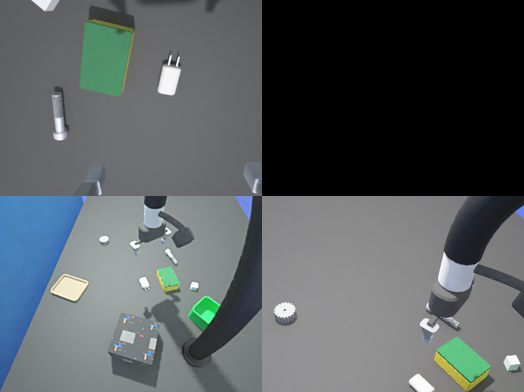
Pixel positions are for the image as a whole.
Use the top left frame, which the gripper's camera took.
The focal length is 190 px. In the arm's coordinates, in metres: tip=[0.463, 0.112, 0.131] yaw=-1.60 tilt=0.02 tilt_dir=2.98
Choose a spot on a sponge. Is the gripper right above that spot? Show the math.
Sponge: pixel (105, 57)
Where the gripper would land: (162, 77)
Gap right in the picture ~ -0.080 m
Gap up in the picture ~ 0.043 m
Picture right, in the arm's axes = (cos(yaw), sin(yaw)) = (cos(-1.60), sin(-1.60)) = (-0.029, -1.000)
Picture up, in the arm's axes = (-sin(yaw), cos(yaw)) = (1.000, -0.029)
Move = gap right * picture right + gap up * picture up = -0.080 * (-0.029, -1.000) + 0.043 * (1.000, -0.029) = (0.045, 0.079) m
New position = tip + move = (0.463, 0.112) + (0.045, 0.079) = (0.508, 0.191) m
Distance to move = sqrt(0.045**2 + 0.079**2) = 0.091 m
Lined up (within 0.02 m)? 0.091 >= 0.02, so no
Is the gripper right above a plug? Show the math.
Plug: pixel (169, 78)
Where the gripper would land: (162, 77)
Gap right in the picture ~ 0.010 m
Gap up in the picture ~ -0.001 m
Picture right, in the arm's axes = (cos(yaw), sin(yaw)) = (cos(-1.60), sin(-1.60)) = (-0.029, -1.000)
Picture up, in the arm's axes = (-sin(yaw), cos(yaw)) = (1.000, -0.029)
Move = gap right * picture right + gap up * picture up = 0.010 * (-0.029, -1.000) + (-0.001) * (1.000, -0.029) = (-0.001, -0.010) m
New position = tip + move = (0.463, 0.112) + (-0.001, -0.010) = (0.462, 0.102) m
Distance to move = sqrt((-0.001)**2 + (-0.010)**2) = 0.010 m
Lined up (within 0.02 m)? 0.010 < 0.02, so yes
